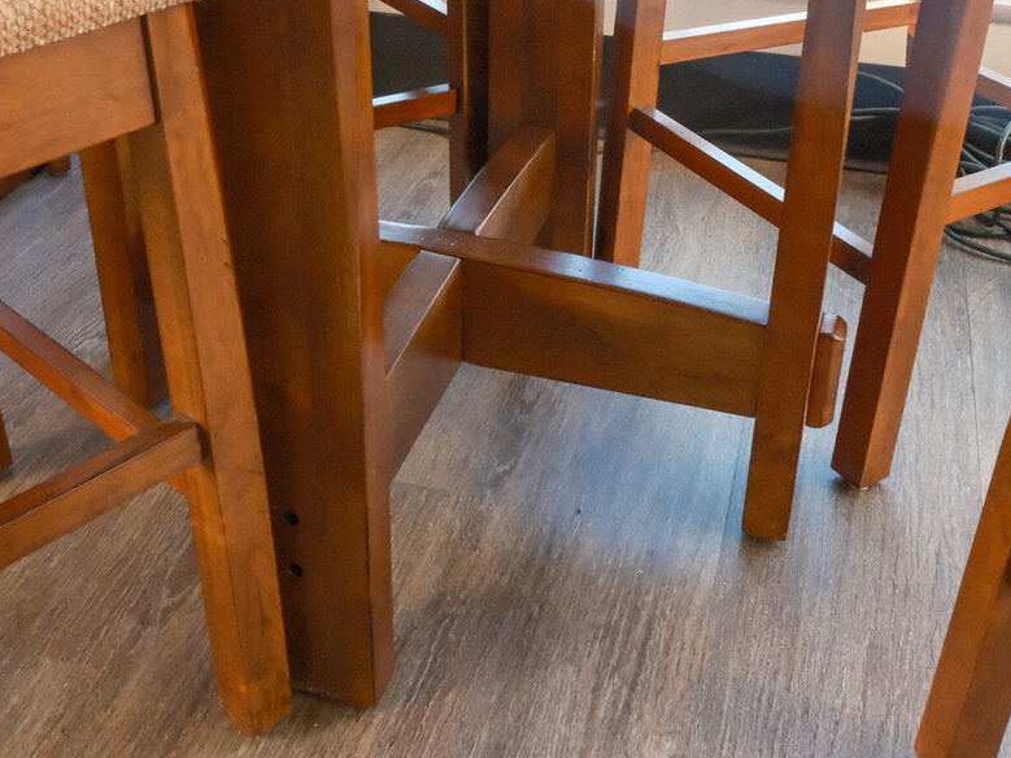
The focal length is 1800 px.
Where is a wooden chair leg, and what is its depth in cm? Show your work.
Position in the image: (212, 382)
Edge pixels: (158, 14), (260, 732)
Apparent size = sqrt((260 - 158)^2 + (732 - 14)^2) = 725 px
Physical size ≈ 54.1 cm
Depth = focal length * physical size / apparent size = 1800 * 54.1 / 725 = 134.3 cm
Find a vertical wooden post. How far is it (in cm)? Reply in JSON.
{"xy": [283, 55], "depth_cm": 128.5}
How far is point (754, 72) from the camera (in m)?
2.402
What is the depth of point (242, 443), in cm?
137.8
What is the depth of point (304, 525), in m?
1.457
